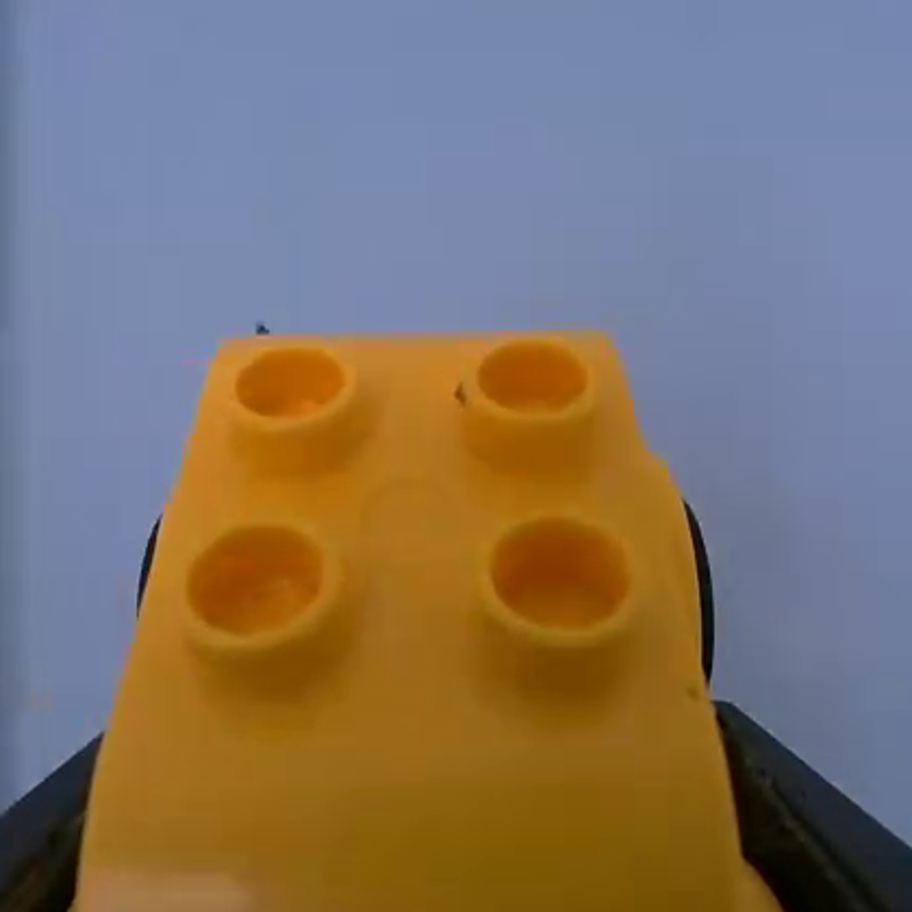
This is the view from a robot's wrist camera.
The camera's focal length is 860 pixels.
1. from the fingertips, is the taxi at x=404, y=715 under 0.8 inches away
no
